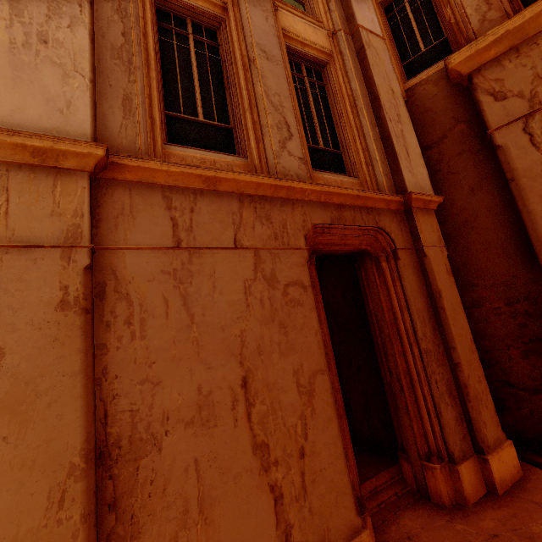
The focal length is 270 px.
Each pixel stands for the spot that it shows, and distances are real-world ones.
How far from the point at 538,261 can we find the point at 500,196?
142 cm

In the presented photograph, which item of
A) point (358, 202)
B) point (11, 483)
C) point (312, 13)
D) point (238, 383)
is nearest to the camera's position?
point (11, 483)

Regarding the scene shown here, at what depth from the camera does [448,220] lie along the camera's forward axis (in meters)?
5.86

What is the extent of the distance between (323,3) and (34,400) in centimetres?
826

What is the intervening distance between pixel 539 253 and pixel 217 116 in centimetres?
594

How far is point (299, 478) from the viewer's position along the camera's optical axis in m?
2.78

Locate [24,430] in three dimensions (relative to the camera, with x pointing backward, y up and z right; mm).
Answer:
(-1854, -1092, -1689)

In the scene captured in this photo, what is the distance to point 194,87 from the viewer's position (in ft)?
13.3

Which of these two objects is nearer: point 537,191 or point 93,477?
point 93,477

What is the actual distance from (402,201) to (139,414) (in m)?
4.87

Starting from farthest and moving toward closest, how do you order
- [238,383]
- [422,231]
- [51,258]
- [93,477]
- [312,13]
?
[312,13] → [422,231] → [238,383] → [51,258] → [93,477]

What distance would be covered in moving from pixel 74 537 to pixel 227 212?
9.74ft

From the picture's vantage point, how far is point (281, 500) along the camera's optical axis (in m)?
2.64

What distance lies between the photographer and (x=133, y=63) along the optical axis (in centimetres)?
319

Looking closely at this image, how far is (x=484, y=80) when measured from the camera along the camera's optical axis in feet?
17.6

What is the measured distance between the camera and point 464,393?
13.6 ft

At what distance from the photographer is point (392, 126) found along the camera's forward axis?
16.8 feet

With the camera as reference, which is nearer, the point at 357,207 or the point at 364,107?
the point at 357,207

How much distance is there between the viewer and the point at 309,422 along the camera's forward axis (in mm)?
2994

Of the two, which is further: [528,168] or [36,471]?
[528,168]

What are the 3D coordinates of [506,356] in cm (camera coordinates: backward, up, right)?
(-512, -163, 444)

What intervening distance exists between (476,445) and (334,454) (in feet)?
8.57

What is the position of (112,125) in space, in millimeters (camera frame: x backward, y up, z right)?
(-2873, 1540, -1683)
